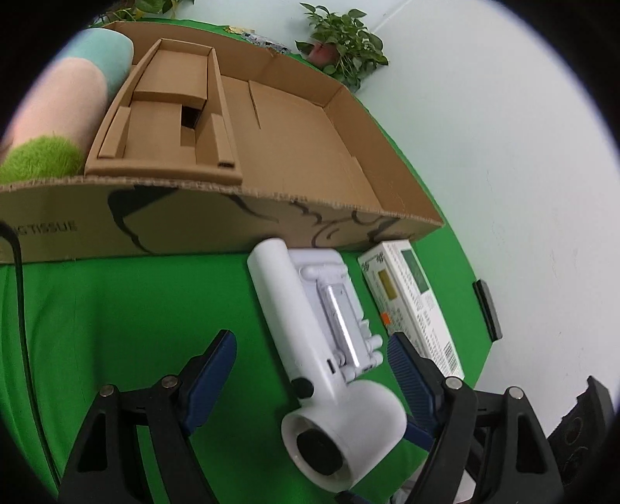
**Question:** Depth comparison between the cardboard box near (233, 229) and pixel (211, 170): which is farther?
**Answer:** cardboard box near (233, 229)

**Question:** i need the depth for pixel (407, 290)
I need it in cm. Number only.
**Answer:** 22

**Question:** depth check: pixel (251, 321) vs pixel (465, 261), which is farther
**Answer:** pixel (465, 261)

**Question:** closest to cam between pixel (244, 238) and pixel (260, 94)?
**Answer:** pixel (244, 238)

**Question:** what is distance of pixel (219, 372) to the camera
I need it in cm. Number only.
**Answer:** 8

